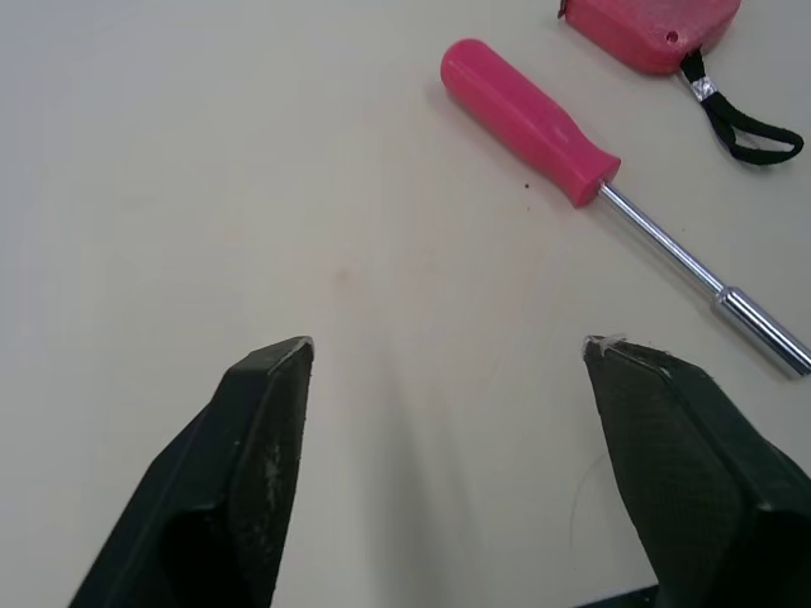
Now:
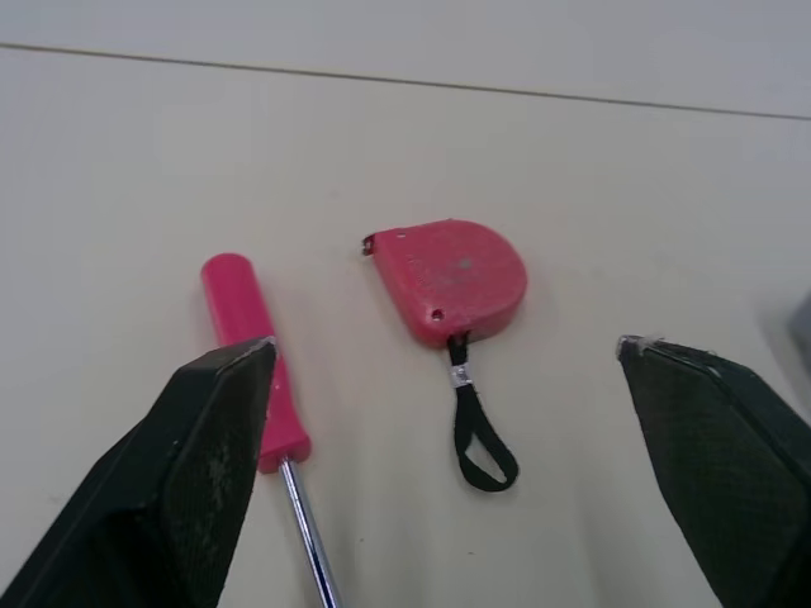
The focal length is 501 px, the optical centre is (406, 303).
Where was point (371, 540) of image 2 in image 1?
[686, 230]
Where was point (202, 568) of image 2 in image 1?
on the gripper
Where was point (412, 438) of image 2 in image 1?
[679, 152]
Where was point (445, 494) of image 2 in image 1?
[730, 183]
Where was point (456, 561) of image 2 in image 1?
[765, 224]
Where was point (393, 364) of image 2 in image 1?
[631, 101]
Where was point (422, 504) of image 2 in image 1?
[714, 195]
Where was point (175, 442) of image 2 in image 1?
on the gripper
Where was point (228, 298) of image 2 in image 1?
[490, 74]
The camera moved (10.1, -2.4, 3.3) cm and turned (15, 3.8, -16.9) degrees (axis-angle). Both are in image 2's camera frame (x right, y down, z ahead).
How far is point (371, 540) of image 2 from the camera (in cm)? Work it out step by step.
In image 1: (686, 230)
Lens distortion: small
With the camera's turn undone = (686, 230) rotated by (-15, -3.8, 16.9) degrees = (638, 439)
Disparity in x = 638 - 371 = 267 px
Pixels from centre = 638 - 406 = 232 px
Depth = (focal length × move right - pixels from centre × move ahead) / disparity = (501 × 10.1 - 232 × 3.3) / 267 = (5060.1 - 765.6) / 267 = 4294.5 / 267 = 16.1 cm
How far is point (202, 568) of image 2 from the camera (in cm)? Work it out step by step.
In image 1: it moves with the camera, so can't triangulate
Depth ≈ 6.4 cm
